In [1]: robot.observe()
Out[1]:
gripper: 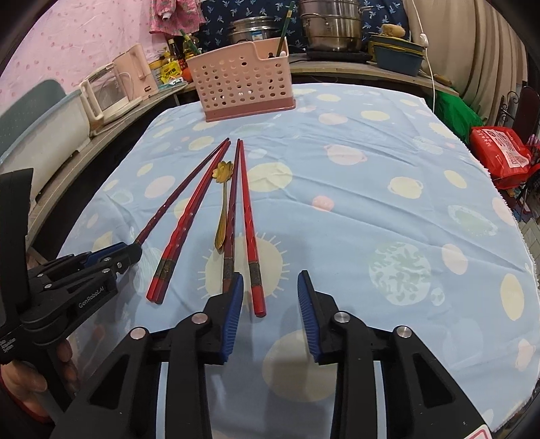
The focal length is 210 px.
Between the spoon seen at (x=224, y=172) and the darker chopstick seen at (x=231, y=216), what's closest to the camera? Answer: The darker chopstick
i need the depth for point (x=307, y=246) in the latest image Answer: About 157 millimetres
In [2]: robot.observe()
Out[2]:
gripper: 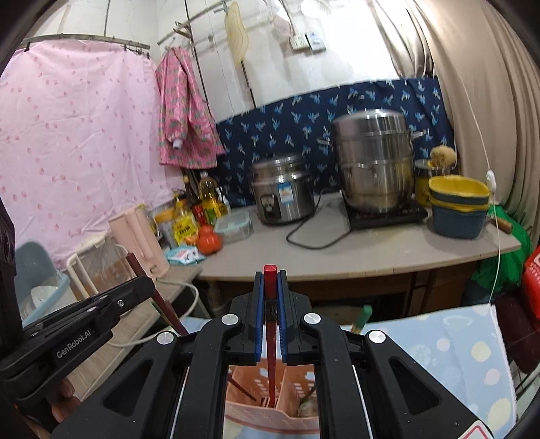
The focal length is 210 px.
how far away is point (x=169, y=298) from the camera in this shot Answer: About 500 millimetres
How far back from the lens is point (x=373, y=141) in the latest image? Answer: About 516 millimetres
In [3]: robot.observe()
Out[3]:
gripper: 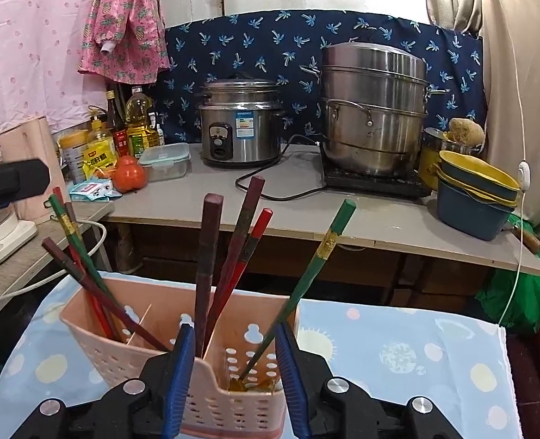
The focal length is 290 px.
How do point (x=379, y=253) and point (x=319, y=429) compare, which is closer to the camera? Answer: Point (x=319, y=429)
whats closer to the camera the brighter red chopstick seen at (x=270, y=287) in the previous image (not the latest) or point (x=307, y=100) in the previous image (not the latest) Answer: The brighter red chopstick seen at (x=270, y=287) in the previous image (not the latest)
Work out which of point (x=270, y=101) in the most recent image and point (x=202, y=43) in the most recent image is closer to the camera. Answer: Point (x=270, y=101) in the most recent image
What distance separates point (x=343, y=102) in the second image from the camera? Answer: About 782 millimetres
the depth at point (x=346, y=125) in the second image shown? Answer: About 545 millimetres
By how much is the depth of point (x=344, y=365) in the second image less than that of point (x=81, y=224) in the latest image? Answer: 440 millimetres
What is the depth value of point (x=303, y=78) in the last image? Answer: About 923 millimetres
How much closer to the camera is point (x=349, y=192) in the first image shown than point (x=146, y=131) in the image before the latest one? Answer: 662 millimetres
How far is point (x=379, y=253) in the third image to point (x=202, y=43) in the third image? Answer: About 918 millimetres
